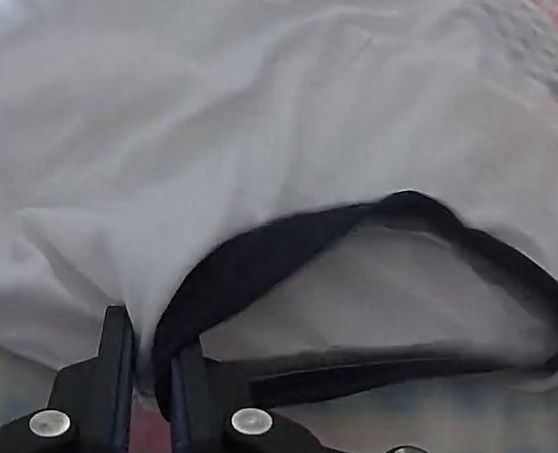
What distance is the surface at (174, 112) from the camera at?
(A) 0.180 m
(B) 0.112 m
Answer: A
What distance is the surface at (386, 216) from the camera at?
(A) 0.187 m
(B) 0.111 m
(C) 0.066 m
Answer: A
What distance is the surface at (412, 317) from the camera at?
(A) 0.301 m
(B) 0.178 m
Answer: B
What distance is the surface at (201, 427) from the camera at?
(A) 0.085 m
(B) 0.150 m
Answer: A
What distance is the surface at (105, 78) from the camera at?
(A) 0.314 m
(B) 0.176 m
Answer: B
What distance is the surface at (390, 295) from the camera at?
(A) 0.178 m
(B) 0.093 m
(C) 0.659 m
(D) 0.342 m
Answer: A
